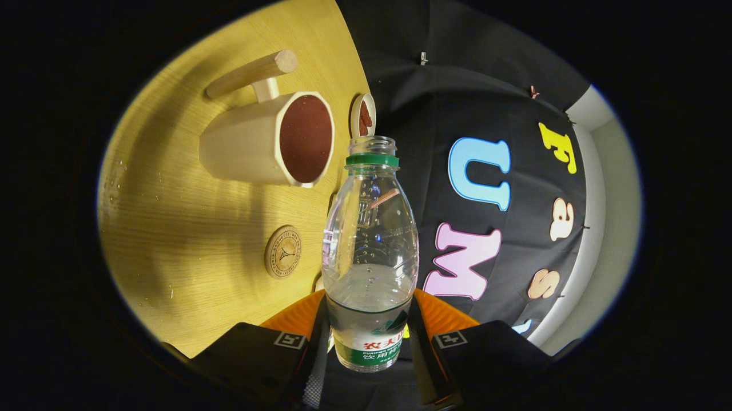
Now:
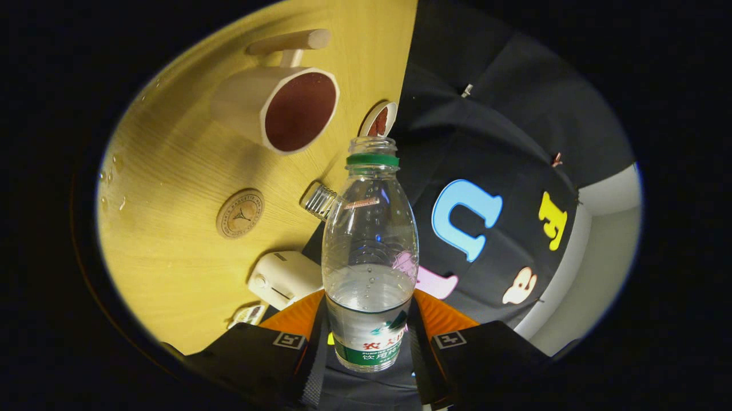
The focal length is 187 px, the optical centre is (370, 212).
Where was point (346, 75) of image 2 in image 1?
[312, 85]
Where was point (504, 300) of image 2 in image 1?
[552, 237]
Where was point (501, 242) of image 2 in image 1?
[524, 182]
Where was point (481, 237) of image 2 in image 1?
[504, 184]
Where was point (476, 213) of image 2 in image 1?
[489, 164]
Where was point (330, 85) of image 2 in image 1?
[318, 102]
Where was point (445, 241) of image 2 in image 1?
[473, 200]
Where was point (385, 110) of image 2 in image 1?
[363, 103]
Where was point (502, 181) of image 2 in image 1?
[497, 127]
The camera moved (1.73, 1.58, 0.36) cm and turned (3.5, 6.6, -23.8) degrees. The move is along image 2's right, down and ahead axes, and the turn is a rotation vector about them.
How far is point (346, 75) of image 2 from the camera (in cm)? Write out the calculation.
In image 1: (312, 85)
Lens distortion: too large to triangulate
Depth ~ 24.3 cm
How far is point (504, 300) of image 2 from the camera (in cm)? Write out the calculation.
In image 1: (552, 237)
Lens distortion: too large to triangulate
Depth ~ 65.1 cm
